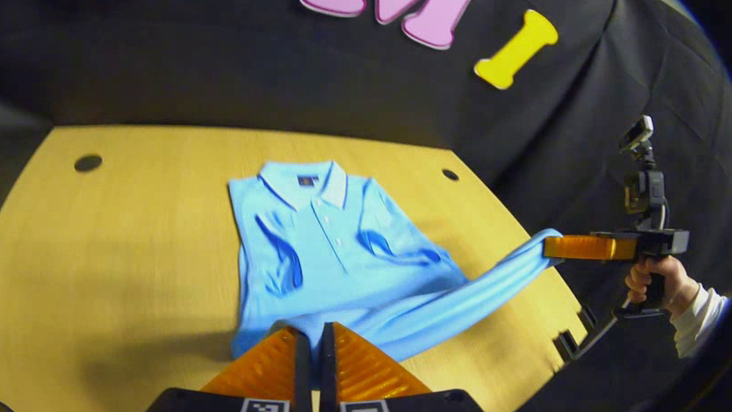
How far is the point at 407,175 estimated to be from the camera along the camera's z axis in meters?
0.70

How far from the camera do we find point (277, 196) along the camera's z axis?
46.5 centimetres

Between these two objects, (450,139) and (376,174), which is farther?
(450,139)

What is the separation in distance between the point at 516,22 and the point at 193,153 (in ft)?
2.65

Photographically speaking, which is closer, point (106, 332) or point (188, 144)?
point (106, 332)

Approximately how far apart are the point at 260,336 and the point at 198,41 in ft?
1.54

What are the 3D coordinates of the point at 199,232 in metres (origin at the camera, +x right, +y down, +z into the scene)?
(-0.225, 0.043, 0.352)

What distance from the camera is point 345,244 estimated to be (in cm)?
43.8

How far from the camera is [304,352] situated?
10.6cm

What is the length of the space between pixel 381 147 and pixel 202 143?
0.45 meters

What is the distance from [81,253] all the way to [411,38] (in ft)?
2.21

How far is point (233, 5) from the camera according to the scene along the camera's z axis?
0.949 ft

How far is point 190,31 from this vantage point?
0.972 ft

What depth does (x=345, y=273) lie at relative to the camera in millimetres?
394

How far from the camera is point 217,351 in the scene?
0.792 feet

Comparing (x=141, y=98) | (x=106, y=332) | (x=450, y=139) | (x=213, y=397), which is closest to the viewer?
(x=213, y=397)

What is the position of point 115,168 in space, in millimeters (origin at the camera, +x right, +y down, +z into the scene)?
(-420, -71, 356)

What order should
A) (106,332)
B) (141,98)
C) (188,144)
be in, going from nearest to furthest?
1. (106,332)
2. (141,98)
3. (188,144)

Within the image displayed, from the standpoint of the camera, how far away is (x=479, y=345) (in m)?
0.37

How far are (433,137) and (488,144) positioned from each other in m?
0.27

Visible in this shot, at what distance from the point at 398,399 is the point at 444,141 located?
0.88 m

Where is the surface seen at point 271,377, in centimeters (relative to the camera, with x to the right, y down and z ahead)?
(-3.1, 7.1, 8.5)

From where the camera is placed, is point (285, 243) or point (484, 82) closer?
point (285, 243)
